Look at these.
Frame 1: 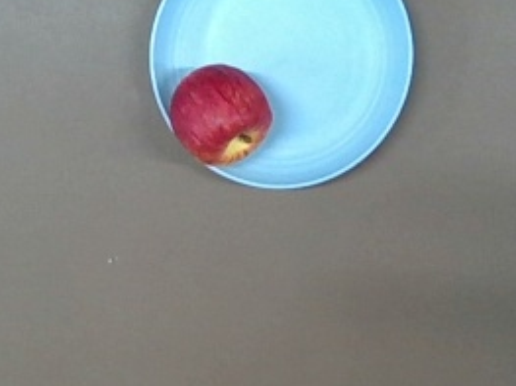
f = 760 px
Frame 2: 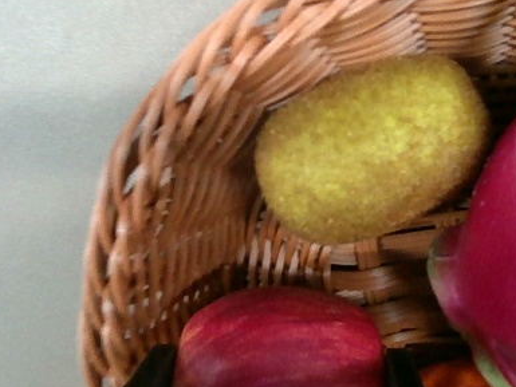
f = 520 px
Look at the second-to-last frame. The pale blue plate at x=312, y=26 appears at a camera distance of 0.591 meters.
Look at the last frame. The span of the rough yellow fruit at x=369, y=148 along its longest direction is 0.065 meters.
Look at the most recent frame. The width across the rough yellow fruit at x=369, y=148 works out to 0.046 meters.
